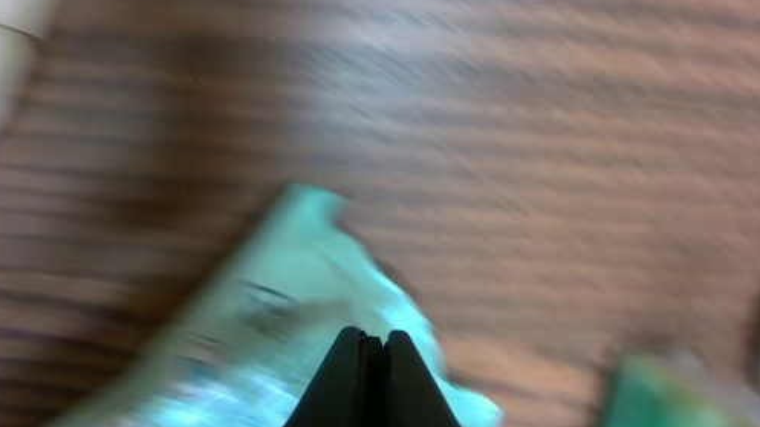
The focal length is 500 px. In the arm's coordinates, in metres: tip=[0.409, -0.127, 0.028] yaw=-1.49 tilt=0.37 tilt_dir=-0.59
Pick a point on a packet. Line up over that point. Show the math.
Packet: at (250, 331)
Going straight down, the gripper lands at: (344, 296)
Offset right in the image ≈ -0.023 m
Offset up in the image ≈ -0.007 m
Image right, in the arm's axes = (cos(yaw), sin(yaw)) = (cos(-1.49), sin(-1.49)) = (0.081, -0.997)
Image up, in the arm's axes = (-sin(yaw), cos(yaw)) = (0.997, 0.081)
Move = offset right * image right + offset up * image up = -0.023 * (0.081, -0.997) + (-0.007) * (0.997, 0.081) = (-0.009, 0.022) m
Target = tip + move = (0.409, -0.127) + (-0.009, 0.022) = (0.400, -0.105) m
Distance to move = sqrt((-0.009)^2 + 0.022^2) = 0.024 m
Already lined up (within 0.02 m)? 0.024 >= 0.02, so no
